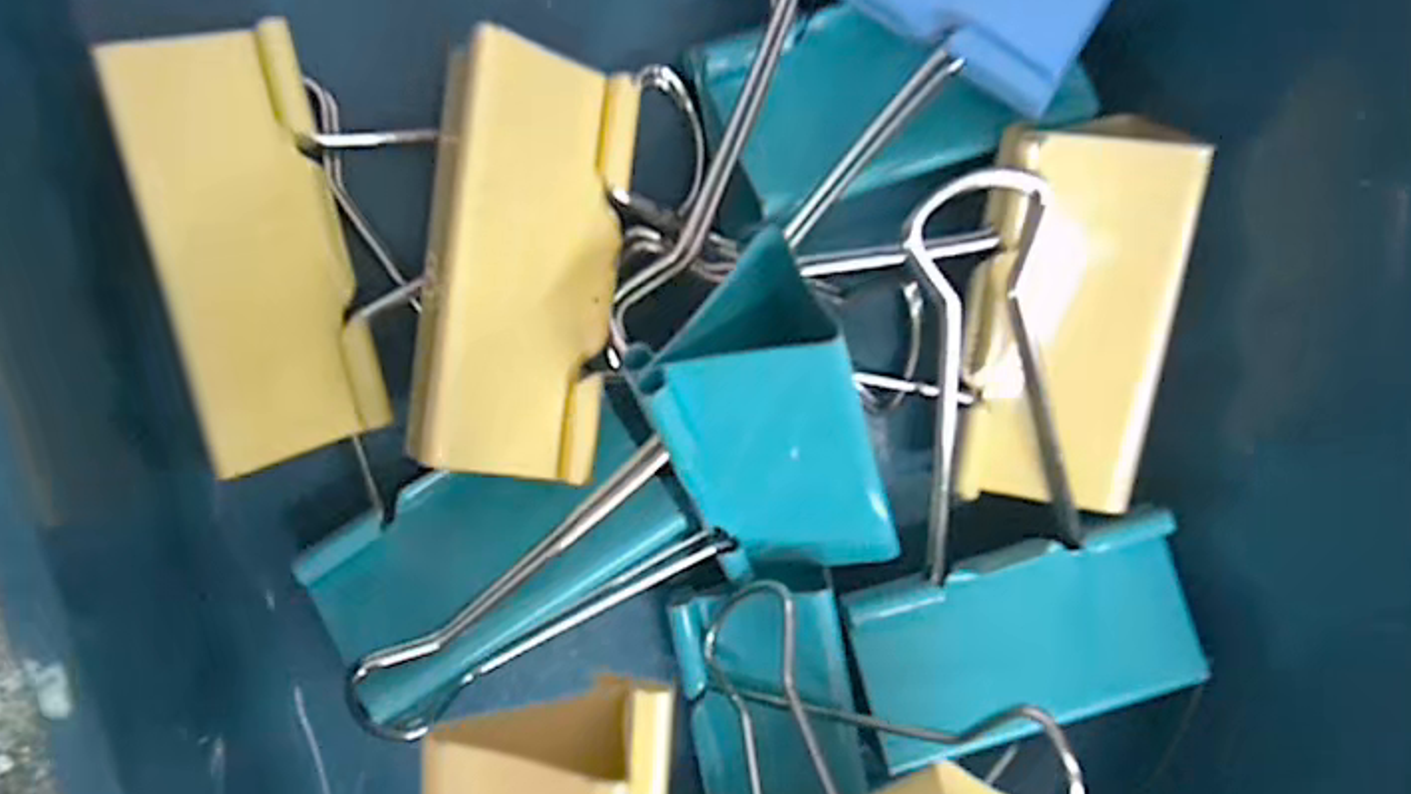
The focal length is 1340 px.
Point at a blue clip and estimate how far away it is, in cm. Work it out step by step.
Position in the image: (1045, 625)
Edges: (864, 686), (1182, 595)
Size in pixels = sqrt((1182 - 864)**2 + (686 - 595)**2) = 331 px
Physical size ~ 5.1 cm
Depth = focal length * physical size / size in pixels = 1340 * 5.1 / 331 = 20.6 cm
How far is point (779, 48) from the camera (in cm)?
18.0
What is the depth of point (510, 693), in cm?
20.2
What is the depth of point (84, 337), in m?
0.159
